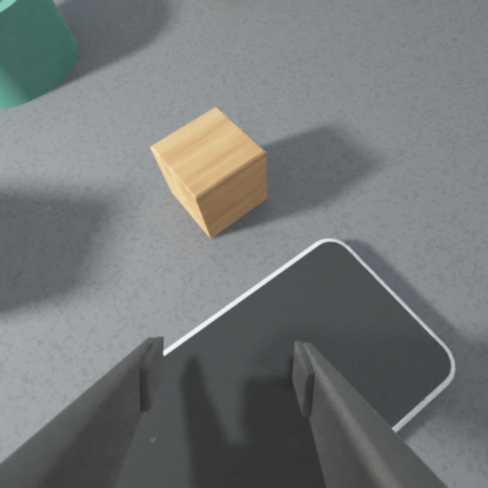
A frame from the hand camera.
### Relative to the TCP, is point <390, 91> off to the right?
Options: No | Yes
Yes

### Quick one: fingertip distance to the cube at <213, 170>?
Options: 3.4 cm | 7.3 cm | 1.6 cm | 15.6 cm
7.3 cm

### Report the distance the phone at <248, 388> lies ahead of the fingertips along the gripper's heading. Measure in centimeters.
1.1 cm

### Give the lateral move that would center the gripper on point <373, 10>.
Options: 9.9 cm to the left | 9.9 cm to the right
9.9 cm to the right

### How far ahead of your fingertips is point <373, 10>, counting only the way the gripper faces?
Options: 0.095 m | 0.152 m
0.152 m

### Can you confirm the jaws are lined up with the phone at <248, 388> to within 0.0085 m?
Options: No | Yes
No

